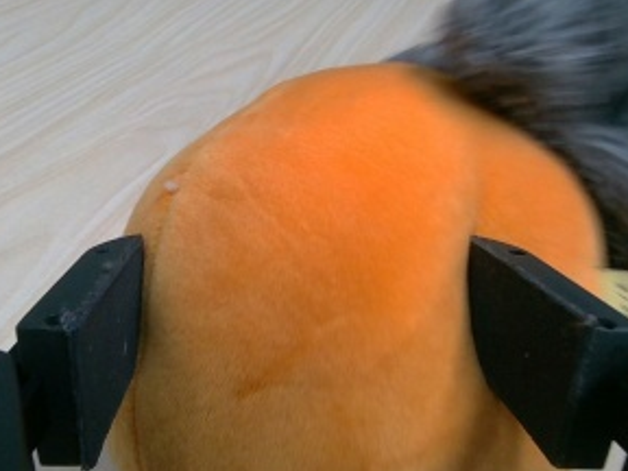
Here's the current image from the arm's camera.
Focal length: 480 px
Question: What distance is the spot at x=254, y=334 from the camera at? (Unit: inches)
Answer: 3.2 inches

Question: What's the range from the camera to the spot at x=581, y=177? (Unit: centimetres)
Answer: 10.5 centimetres

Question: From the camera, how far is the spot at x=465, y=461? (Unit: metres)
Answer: 0.085 metres

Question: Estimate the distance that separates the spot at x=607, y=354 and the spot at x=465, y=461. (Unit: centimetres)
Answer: 3.2 centimetres

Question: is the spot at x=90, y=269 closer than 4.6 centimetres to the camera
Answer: no

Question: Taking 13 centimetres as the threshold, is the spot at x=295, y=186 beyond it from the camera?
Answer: no

